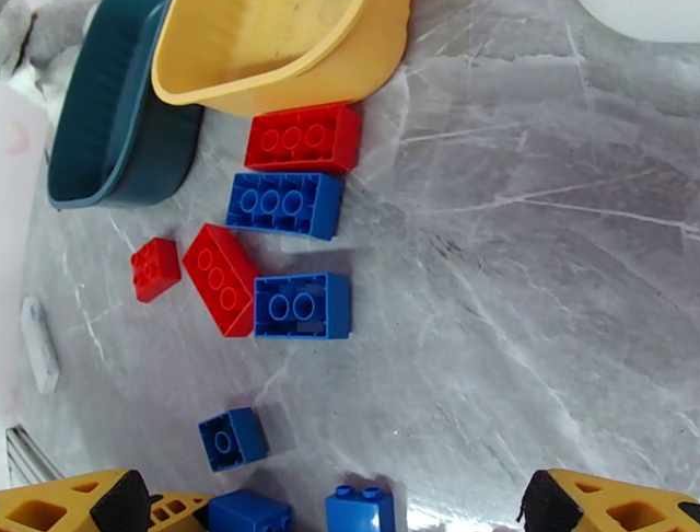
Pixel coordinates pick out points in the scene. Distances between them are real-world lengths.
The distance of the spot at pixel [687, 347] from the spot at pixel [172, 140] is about 0.32 m.
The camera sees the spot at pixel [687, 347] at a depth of 0.15 m.
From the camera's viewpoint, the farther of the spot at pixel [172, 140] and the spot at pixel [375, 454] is the spot at pixel [172, 140].
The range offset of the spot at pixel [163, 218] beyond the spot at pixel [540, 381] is 0.15 m.
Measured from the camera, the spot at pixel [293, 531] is 0.24 m away.
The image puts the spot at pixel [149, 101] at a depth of 0.26 m.
